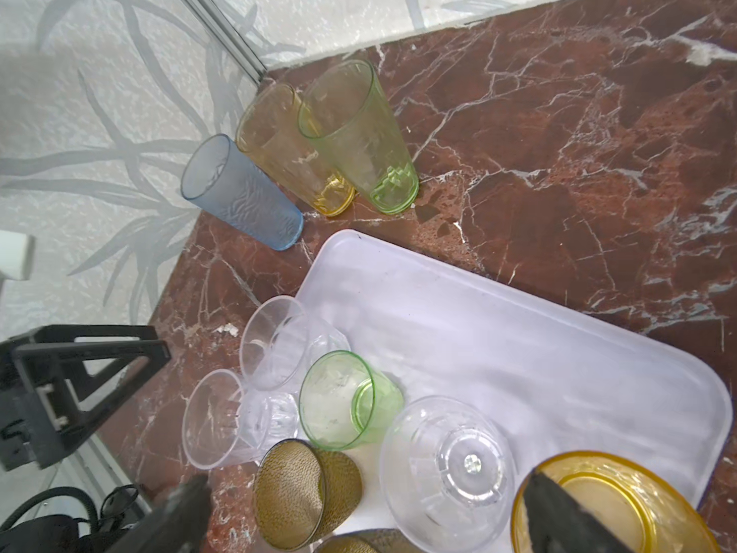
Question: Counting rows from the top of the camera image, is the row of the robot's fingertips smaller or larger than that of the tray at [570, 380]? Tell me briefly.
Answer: The row number is larger for the robot's fingertips.

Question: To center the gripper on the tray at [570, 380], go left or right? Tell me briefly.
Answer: That's right.

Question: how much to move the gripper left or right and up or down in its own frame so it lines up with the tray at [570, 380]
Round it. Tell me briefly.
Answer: Go 6 inches to the right and 3 inches down.

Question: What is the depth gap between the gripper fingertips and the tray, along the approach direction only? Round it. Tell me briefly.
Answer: Something like 6 inches.

